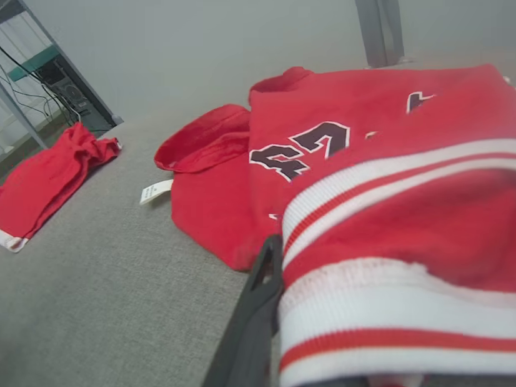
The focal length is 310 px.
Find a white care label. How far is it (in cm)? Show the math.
Pixel: (162, 187)
Opposite edges: (140, 198), (172, 181)
Apparent span = sqrt((172 - 140)^2 + (198 - 181)^2) = 36 px
True span ≈ 3.2 cm
Depth = focal length * true span / apparent span = 310 * 3.2 / 36 = 27.6 cm
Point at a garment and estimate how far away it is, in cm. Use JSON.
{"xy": [9, 211], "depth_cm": 38.2}
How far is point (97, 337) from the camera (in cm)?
19.7
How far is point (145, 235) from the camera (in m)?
0.248
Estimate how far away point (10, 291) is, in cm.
28.0
